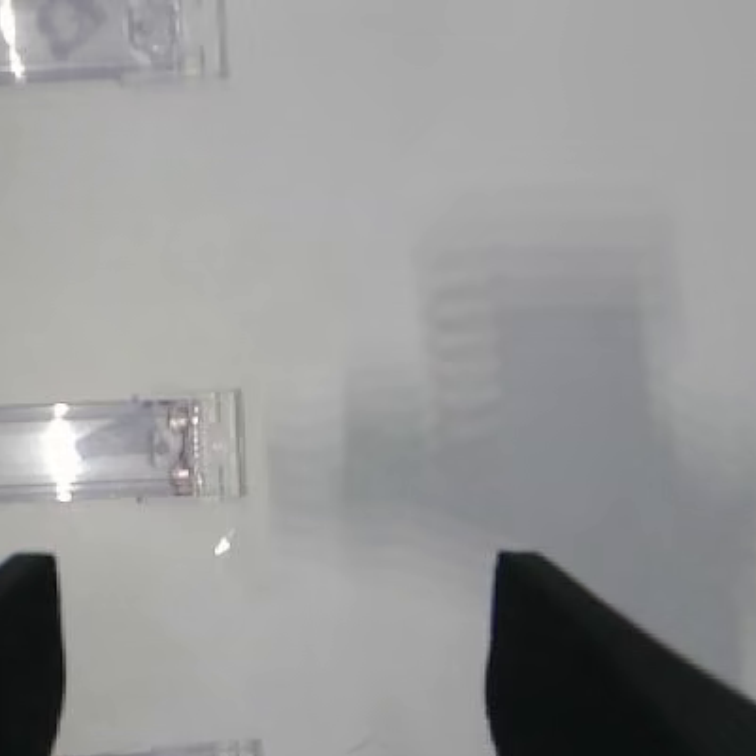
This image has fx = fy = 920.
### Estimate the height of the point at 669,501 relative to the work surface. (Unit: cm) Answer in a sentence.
Its height is 0.0 centimetres.

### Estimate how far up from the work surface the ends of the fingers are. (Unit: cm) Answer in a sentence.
The drop is 20.1 centimetres.

